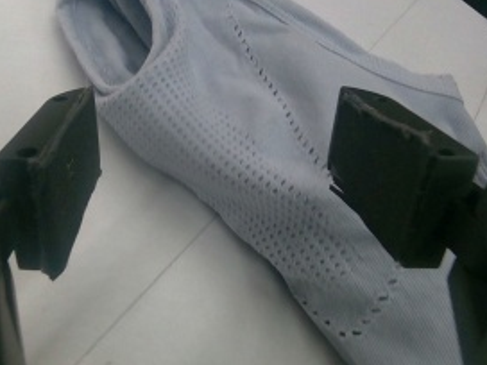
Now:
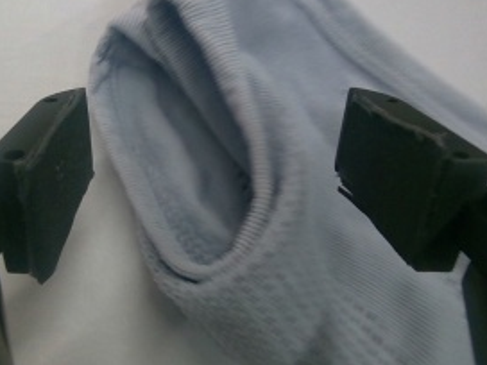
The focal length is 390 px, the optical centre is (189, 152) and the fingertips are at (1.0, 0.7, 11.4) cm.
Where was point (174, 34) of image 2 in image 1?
out of view
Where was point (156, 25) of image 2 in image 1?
out of view
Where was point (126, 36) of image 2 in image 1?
out of view
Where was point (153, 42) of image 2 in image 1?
out of view
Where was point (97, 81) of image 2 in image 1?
[61, 2]
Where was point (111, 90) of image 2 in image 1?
[72, 12]
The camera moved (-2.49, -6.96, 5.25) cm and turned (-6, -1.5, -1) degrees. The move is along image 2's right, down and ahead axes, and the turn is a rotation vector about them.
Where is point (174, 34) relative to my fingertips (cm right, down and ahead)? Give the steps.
Same point in image 1: out of view, so can't triangulate
Estimated depth ~ 12.1 cm
Right of the camera = (x - centre x) * depth / focal length = (174 - 189) * 12.1 / 390 = -0.5 cm
Down from the camera = (y - centre y) * depth / focal length = (34 - 152) * 12.1 / 390 = -3.7 cm
From the fingertips = (right, down, depth) - fingertips = (-0.5, -3.7, 12.1) - (1.0, 0.7, 11.4) = (-1.5, -4.4, 0.7) cm
Would closing now pinch that exact spot? no
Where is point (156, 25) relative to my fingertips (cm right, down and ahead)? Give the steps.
Same point in image 1: out of view, so can't triangulate
Estimated depth ~ 12.0 cm
Right of the camera = (x - centre x) * depth / focal length = (156 - 189) * 12.0 / 390 = -1.0 cm
Down from the camera = (y - centre y) * depth / focal length = (25 - 152) * 12.0 / 390 = -3.9 cm
From the fingertips = (right, down, depth) - fingertips = (-1.0, -3.9, 12.0) - (1.0, 0.7, 11.4) = (-2.0, -4.6, 0.6) cm
Would closing now pinch that exact spot? no
